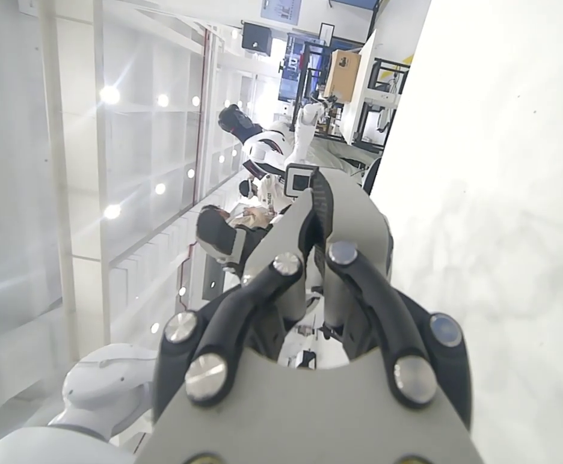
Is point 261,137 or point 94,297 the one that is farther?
point 94,297

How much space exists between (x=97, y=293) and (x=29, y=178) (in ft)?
4.938

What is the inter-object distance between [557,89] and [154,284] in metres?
5.236

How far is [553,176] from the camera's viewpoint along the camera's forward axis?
0.485 ft

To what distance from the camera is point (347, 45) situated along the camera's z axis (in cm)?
391.4

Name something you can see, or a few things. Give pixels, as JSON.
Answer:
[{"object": "toothed strap", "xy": [322, 208]}]

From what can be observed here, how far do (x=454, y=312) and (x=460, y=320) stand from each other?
0.011m

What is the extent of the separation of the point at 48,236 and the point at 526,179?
165.03 inches

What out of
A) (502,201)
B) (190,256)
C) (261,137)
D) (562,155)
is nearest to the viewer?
(562,155)

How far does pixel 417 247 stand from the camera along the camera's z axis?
12.98 inches

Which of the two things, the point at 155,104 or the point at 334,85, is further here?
the point at 155,104

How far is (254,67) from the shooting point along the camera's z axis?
4667 millimetres

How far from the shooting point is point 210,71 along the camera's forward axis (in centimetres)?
442.3

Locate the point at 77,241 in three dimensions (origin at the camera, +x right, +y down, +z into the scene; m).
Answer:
(-2.264, 0.057, 3.482)

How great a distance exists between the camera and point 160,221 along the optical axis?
4.883 m

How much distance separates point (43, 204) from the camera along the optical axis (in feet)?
10.529

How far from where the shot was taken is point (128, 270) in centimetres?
433.4

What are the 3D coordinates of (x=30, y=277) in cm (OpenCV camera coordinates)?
(-263.6, 43.4, 340.1)
